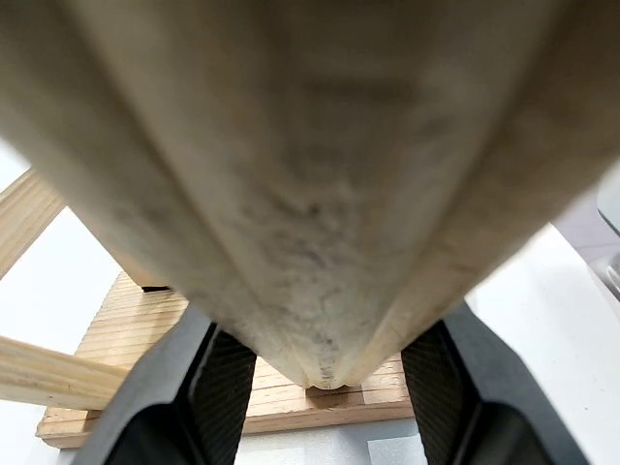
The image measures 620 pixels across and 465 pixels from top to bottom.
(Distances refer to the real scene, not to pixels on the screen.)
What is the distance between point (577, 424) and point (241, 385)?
0.665ft

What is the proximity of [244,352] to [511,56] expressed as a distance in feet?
0.250

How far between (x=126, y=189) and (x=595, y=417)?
0.820 feet

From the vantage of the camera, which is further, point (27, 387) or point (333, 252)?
point (27, 387)

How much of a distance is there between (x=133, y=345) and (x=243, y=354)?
6.40 inches

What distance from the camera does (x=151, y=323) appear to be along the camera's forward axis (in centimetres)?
20.8

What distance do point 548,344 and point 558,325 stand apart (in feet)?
0.064

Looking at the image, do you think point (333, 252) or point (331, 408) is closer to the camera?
point (333, 252)

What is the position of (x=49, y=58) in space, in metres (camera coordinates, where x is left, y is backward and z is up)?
(0.028, -0.030, 0.020)

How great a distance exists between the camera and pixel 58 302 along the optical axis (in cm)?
28.7

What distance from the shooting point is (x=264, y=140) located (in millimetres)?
35

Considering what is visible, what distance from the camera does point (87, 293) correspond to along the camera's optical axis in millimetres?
292

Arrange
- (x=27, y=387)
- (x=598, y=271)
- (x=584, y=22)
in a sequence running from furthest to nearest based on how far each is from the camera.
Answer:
(x=598, y=271), (x=27, y=387), (x=584, y=22)

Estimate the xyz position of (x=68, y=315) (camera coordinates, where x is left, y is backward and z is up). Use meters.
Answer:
(0.235, -0.275, -0.060)

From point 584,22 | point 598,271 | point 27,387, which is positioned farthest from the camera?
point 598,271

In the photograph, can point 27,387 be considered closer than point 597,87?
No

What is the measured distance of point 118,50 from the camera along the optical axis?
0.030 m

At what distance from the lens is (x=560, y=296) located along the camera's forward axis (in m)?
0.225

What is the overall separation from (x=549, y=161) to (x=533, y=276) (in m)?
0.250

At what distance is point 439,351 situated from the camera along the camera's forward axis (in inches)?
2.47

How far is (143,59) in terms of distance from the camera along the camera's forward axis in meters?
0.031

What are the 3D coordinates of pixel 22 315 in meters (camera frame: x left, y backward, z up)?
(0.287, -0.282, -0.062)

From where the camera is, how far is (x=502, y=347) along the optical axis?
61mm
